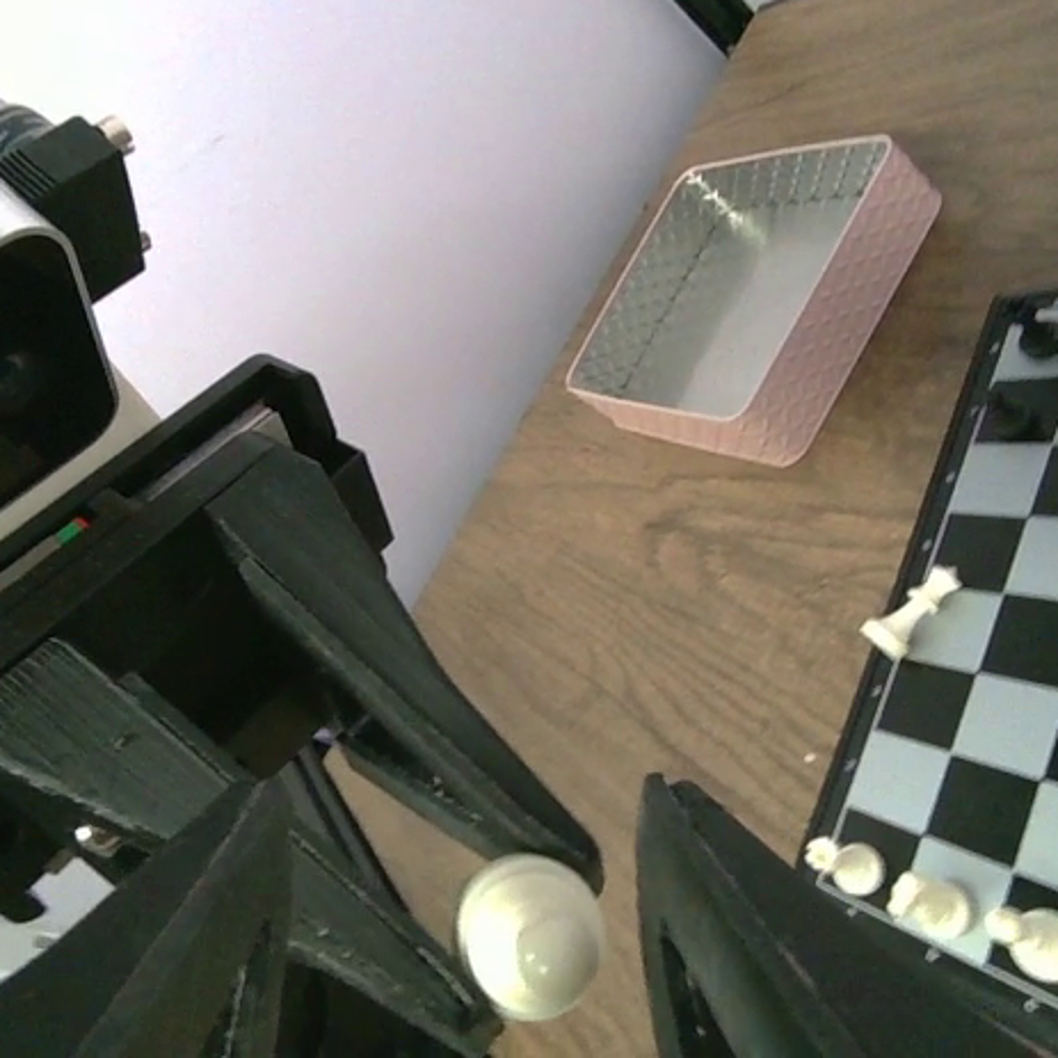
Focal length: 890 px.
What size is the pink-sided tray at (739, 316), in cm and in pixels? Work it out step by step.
Real size ≈ 18.5 cm
Edge pixels: (672, 439), (835, 142)
Apparent size = √((835 - 672)² + (439 - 142)²) = 339 px
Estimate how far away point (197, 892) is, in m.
0.07
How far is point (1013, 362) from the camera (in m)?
0.38
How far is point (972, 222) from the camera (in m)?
0.45
